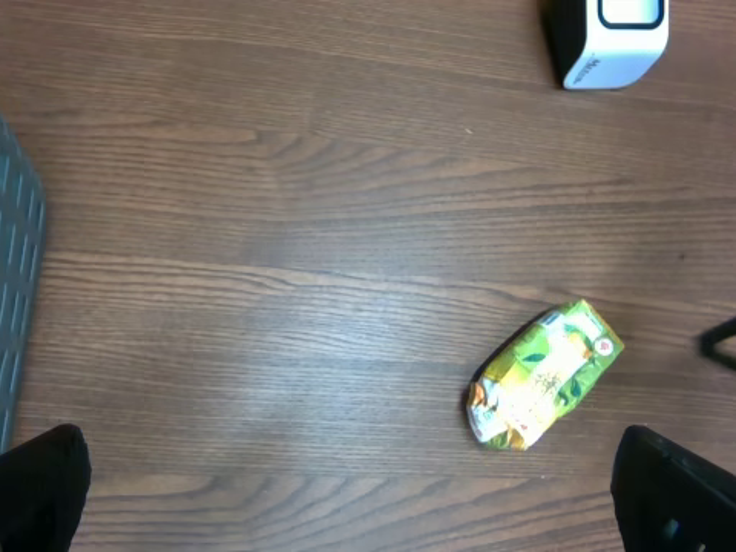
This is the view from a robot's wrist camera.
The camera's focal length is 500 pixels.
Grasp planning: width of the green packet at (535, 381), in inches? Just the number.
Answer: 2.6
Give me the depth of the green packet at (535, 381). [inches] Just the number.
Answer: 15.3
